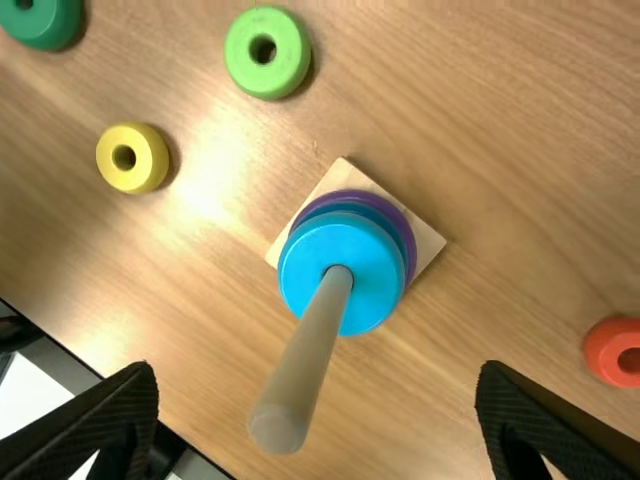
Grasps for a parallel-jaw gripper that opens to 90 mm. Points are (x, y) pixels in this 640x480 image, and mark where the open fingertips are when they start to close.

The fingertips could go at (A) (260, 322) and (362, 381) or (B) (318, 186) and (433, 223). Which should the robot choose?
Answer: A

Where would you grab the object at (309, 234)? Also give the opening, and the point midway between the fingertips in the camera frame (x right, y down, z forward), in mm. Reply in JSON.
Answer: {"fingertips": [[257, 315], [370, 362]], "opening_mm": 37, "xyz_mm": [0, 29, 117]}

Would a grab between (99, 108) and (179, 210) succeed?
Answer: Yes

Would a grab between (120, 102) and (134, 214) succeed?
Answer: Yes

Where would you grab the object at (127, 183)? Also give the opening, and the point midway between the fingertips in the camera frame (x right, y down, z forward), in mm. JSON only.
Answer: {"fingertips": [[135, 109], [145, 207]], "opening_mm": 68, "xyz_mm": [-122, -58, 273]}

